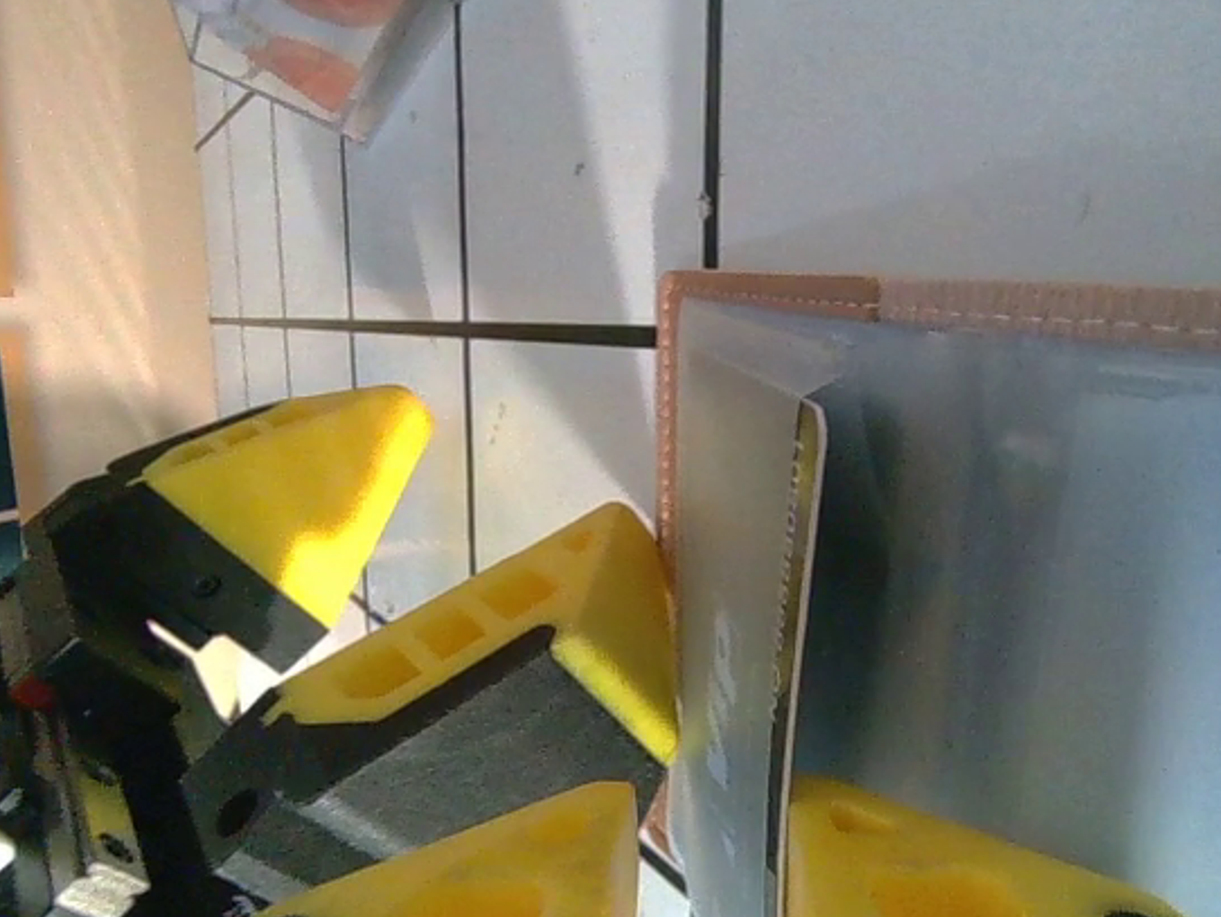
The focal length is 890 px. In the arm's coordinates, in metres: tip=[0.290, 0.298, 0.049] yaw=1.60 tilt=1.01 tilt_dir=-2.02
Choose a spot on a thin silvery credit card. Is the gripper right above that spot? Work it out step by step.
Thin silvery credit card: at (751, 622)
Where the gripper would land: (875, 768)
Error right in the image ≈ -0.005 m
Error up in the image ≈ 0.019 m
Image right, in the arm's axes = (cos(yaw), sin(yaw)) = (cos(1.60), sin(1.60)) = (-0.029, 1.000)
Image up, in the arm's axes = (-sin(yaw), cos(yaw)) = (-1.000, -0.029)
Move = error right × image right + error up × image up = -0.005 × (-0.029, 1.000) + 0.019 × (-1.000, -0.029) = (-0.019, -0.006) m
New position = tip + move = (0.290, 0.298) + (-0.019, -0.006) = (0.271, 0.292) m
Length of the move = √((-0.019)² + (-0.006)²) = 0.01992 m
Lined up (within 0.02 m)? 0.01992 < 0.02, so yes
